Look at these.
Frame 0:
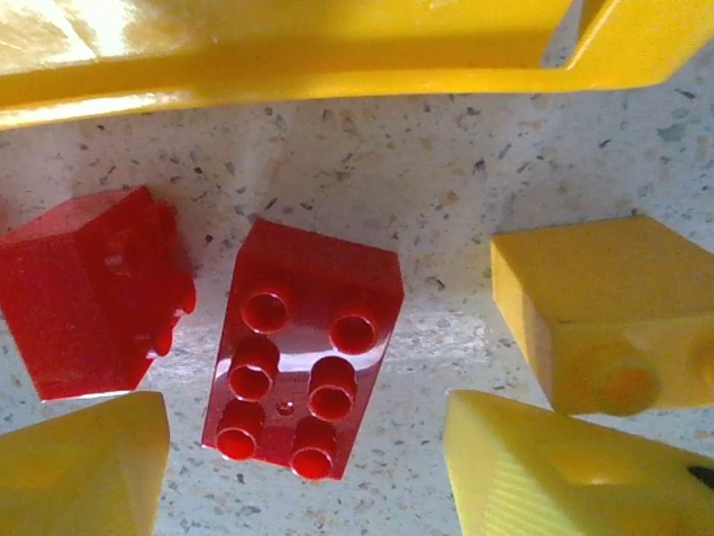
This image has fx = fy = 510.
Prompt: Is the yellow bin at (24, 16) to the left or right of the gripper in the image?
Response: left

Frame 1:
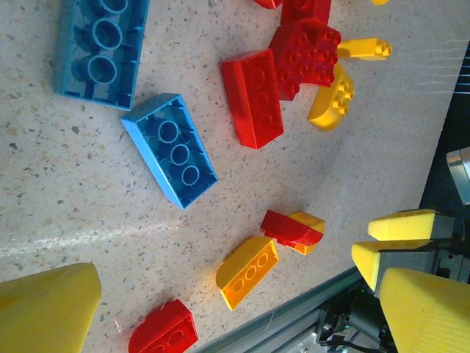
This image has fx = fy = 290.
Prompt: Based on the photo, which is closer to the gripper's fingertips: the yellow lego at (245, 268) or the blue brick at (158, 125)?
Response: blue brick

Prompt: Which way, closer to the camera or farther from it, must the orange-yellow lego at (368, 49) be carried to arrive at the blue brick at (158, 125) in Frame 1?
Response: closer

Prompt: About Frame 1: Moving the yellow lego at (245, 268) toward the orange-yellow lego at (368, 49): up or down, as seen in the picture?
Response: up

